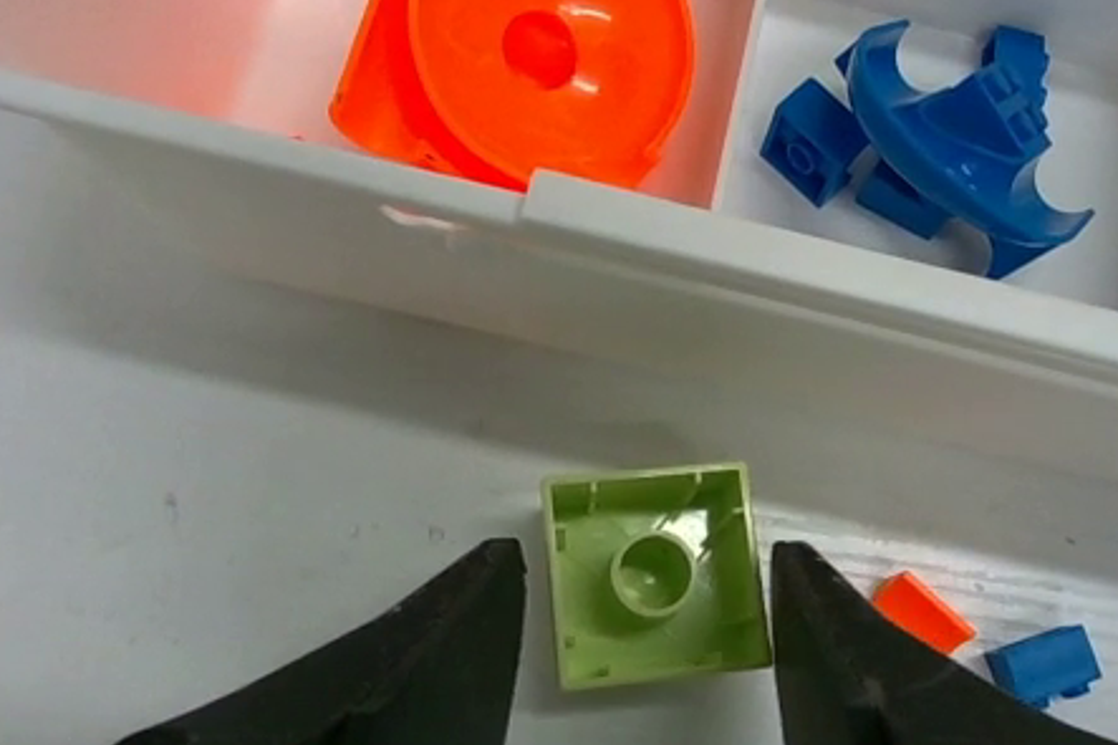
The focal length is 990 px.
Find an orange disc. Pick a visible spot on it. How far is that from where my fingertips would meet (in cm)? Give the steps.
Where the fingertips would meet: pixel (658, 561), depth ≈ 14.9 cm
Orange disc: pixel (548, 3), depth ≈ 16.2 cm
Ahead = object depth - fingertip depth = 16.2 - 14.9 = 1.3 cm
Right of the fingertips ≈ -1.9 cm
Down from the fingertips ≈ -9.0 cm
Distance = √(ahead² + right² + down²) = √(1.3² + (-1.9)² + (-9.0)²) = 9.3 cm
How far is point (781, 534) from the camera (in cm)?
17.3
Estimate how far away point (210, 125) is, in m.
0.115
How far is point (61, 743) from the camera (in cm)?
15.1
